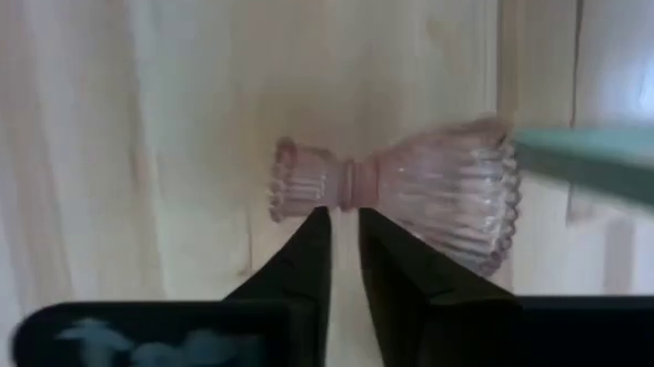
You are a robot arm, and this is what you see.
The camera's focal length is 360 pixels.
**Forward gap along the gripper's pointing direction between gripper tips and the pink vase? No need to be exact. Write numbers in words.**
five centimetres

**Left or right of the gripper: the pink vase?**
right

